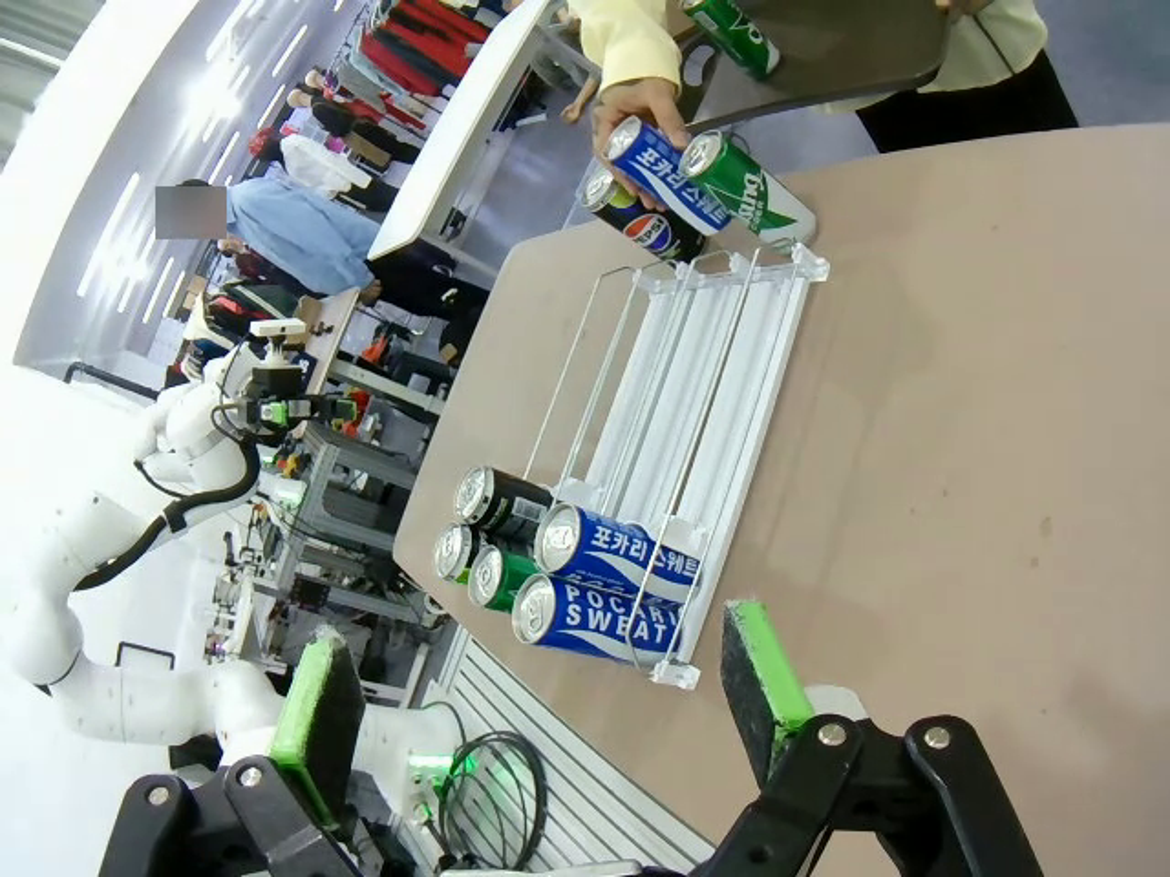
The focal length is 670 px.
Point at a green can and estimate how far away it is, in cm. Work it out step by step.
Pixel: (501, 574)
Opposite edges: (486, 606), (512, 554)
Size in pixels = √((512 - 486)² + (606 - 554)²) = 58 px
Real size ≈ 4.8 cm
Distance from the camera = focal length · real size / size in pixels = 670 · 4.8 / 58 = 55.4 cm
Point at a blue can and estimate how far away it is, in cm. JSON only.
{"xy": [582, 547], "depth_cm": 45.7}
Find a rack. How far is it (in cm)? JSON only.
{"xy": [684, 419], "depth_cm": 61.4}
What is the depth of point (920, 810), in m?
0.085
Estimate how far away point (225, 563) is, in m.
2.506
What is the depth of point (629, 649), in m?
0.490
